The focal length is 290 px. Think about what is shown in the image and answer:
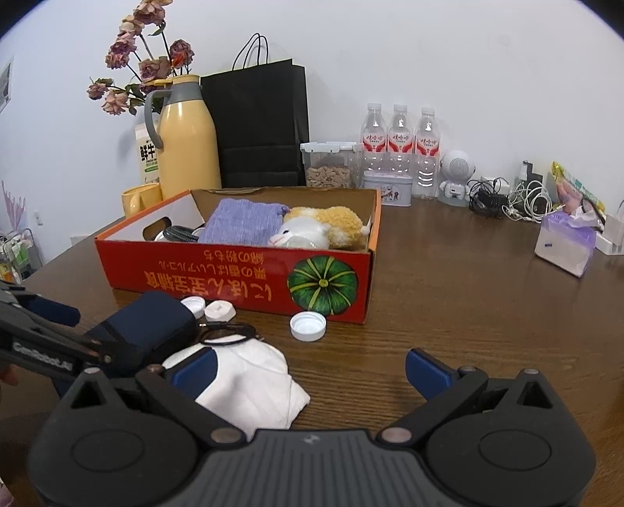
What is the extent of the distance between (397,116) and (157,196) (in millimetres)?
579

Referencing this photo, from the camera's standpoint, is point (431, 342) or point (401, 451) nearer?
point (401, 451)

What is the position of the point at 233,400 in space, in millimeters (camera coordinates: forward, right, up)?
(174, -52, -78)

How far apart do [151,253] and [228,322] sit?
0.109 metres

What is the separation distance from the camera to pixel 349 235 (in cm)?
35.3

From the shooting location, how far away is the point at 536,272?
32.7 centimetres

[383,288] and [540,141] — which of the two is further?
[540,141]

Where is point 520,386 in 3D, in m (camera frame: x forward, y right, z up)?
(0.068, 0.064, -0.032)

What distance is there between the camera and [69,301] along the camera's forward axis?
29.6cm

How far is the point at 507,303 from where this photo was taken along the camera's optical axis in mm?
269

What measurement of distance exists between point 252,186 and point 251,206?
0.315 m

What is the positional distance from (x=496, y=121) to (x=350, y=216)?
0.546 metres

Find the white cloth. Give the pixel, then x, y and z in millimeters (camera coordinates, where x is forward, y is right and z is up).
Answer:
(257, 386), at (184, -37, -70)

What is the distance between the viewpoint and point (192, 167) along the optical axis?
0.528 metres

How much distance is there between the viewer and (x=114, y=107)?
0.488 metres

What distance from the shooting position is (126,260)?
11.07 inches

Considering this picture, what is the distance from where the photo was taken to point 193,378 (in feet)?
0.346

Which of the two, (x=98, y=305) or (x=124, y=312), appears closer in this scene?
(x=124, y=312)
